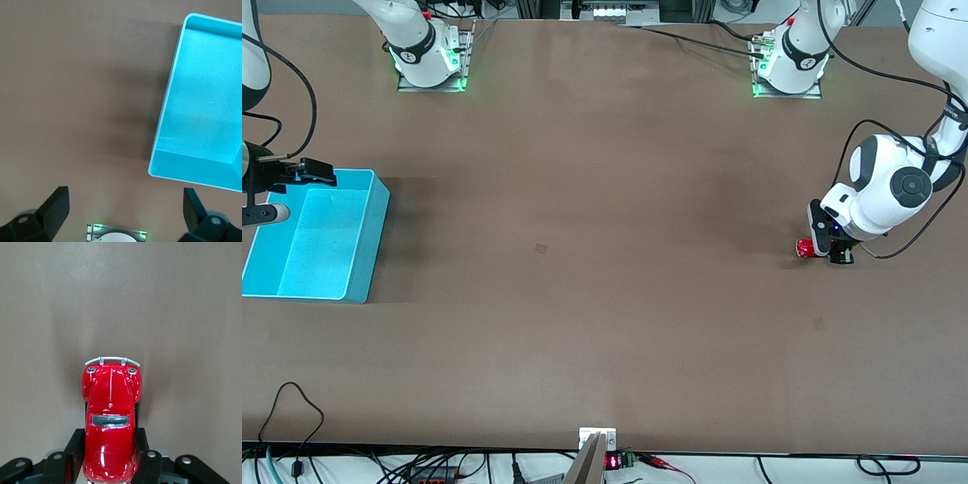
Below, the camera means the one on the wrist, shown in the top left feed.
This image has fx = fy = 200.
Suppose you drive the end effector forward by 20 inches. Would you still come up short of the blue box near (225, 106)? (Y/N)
N
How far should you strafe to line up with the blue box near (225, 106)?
right by 216 millimeters
